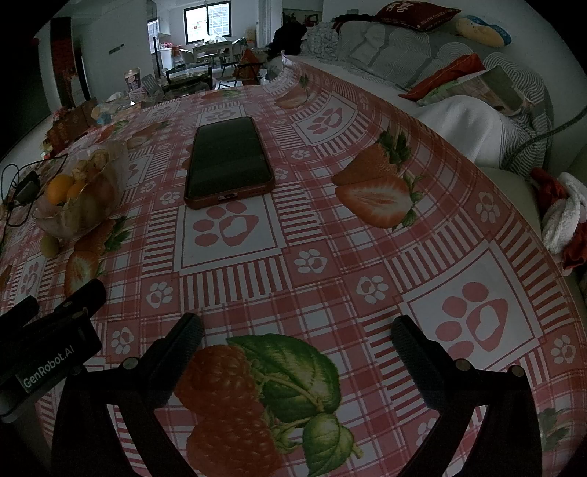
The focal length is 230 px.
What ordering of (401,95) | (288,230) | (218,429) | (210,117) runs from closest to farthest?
(218,429) < (288,230) < (210,117) < (401,95)

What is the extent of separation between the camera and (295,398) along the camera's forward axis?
0.294 ft

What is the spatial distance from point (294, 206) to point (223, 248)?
2.32 inches

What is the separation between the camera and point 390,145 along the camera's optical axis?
0.16m

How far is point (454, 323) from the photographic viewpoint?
0.10m

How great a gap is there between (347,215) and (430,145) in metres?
0.08

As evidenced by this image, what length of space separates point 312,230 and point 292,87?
31.8 cm

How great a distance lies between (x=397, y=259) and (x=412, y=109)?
780 millimetres

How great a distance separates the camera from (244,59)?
1577 millimetres

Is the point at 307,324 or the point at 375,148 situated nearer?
the point at 307,324

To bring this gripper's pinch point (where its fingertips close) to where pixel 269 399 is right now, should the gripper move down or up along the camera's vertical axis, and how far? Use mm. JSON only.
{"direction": "down", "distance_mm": 33}

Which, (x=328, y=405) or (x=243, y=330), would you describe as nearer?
(x=328, y=405)

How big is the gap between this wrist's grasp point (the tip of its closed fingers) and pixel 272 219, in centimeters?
6.6

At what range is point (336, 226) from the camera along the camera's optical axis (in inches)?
5.95

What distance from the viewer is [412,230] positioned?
0.14m

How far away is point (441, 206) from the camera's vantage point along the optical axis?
0.402ft

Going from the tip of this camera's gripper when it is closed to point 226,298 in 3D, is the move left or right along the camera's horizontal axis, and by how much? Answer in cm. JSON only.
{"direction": "left", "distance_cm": 4.0}

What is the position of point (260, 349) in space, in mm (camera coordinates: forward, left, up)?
(104, 17, -49)

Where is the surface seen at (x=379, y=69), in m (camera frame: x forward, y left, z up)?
(1.127, -0.591, 1.273)

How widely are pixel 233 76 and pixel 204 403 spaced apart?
8.128 feet

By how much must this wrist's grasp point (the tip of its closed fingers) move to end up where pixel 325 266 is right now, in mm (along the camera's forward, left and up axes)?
(4, -17, 27)

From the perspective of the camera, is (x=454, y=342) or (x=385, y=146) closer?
(x=454, y=342)

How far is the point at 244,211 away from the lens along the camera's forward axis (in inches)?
6.31

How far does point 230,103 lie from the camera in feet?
1.05

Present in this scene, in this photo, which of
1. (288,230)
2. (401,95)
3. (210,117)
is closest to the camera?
(288,230)

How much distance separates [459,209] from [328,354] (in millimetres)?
114

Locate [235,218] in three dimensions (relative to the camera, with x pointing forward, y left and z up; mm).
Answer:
(156, 43, 23)
